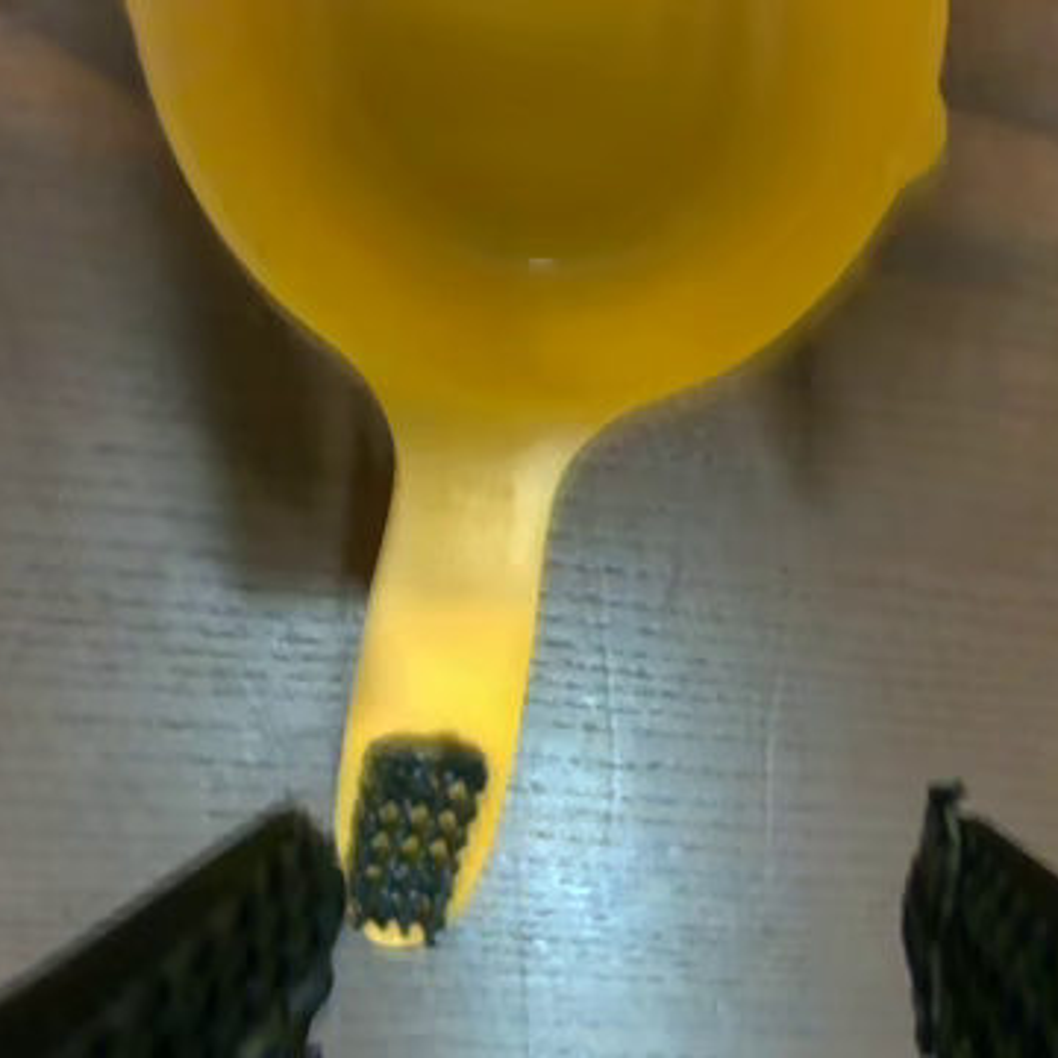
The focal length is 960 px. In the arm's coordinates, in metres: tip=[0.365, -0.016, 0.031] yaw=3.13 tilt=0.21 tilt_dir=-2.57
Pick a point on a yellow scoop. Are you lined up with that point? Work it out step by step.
Yellow scoop: pixel (548, 192)
Where the gripper would land: (572, 670)
Gap right in the image ~ -0.003 m
Gap up in the image ~ 0.063 m
Image right, in the arm's axes = (cos(yaw), sin(yaw)) = (cos(3.13), sin(3.13)) = (-1.000, 0.012)
Image up, in the arm's axes = (-sin(yaw), cos(yaw)) = (-0.012, -1.000)
Move = gap right * image right + gap up * image up = -0.003 * (-1.000, 0.012) + 0.063 * (-0.012, -1.000) = (0.002, -0.063) m
Goal = tip + move = (0.365, -0.016) + (0.002, -0.063) = (0.367, -0.079) m
Length of the move = sqrt(0.002**2 + (-0.063)**2) = 0.063 m
Lined up (within 0.02 m)? 0.063 >= 0.02, so no
